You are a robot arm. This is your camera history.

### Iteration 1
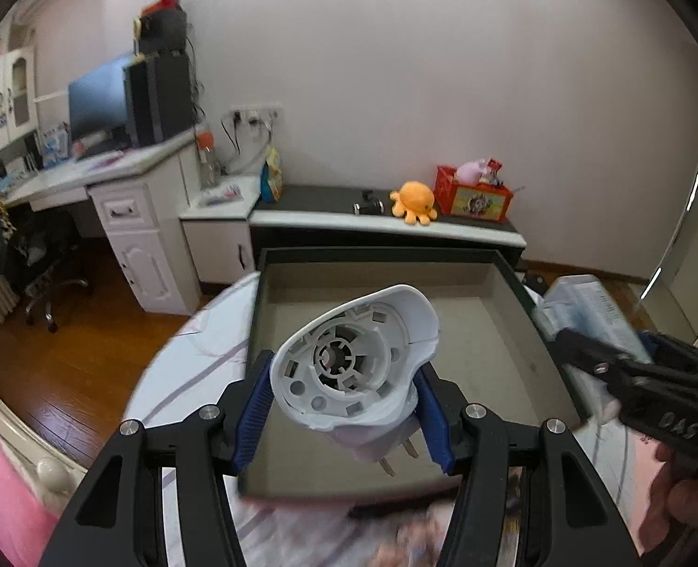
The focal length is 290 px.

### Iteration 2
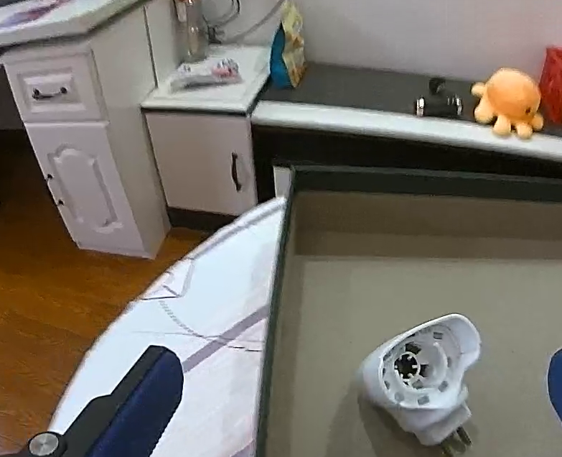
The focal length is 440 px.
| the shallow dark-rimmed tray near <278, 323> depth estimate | 8.5 in. |
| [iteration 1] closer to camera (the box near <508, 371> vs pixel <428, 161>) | The box near <508, 371>. |
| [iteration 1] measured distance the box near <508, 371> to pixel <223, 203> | 44.2 in. |
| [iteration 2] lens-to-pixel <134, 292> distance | 47.7 in. |
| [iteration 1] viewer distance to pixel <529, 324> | 10.3 in. |
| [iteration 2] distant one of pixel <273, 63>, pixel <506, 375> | Pixel <273, 63>. |
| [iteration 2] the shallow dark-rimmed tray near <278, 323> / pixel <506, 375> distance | 5.3 in. |
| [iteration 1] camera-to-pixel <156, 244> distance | 34.8 in. |
